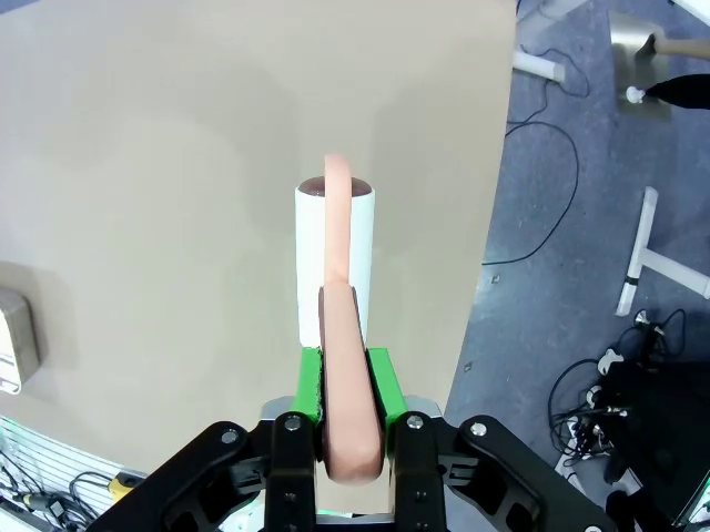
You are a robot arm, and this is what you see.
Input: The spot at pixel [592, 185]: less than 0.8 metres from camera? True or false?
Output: false
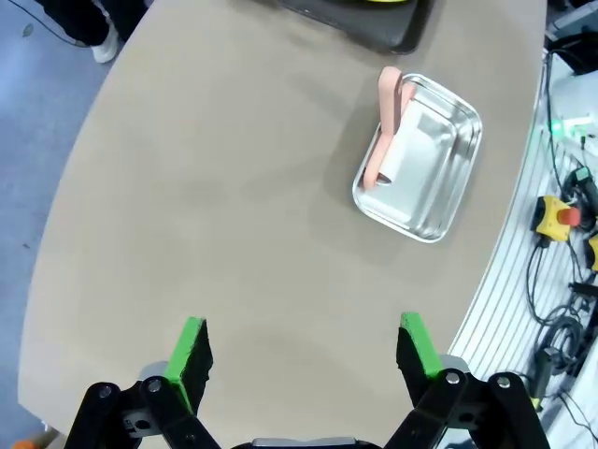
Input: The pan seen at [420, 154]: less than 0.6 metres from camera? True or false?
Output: true
